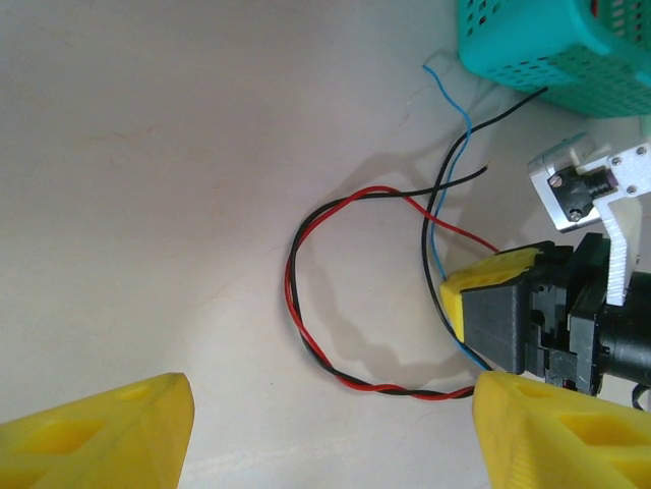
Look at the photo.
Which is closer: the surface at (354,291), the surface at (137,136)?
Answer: surface at (137,136)
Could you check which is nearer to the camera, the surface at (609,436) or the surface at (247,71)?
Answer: surface at (609,436)
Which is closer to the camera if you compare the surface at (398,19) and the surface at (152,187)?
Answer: surface at (152,187)
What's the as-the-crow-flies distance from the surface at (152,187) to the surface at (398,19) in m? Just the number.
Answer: 0.204
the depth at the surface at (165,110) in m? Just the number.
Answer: 0.201
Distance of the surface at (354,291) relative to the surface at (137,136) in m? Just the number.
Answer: 0.147
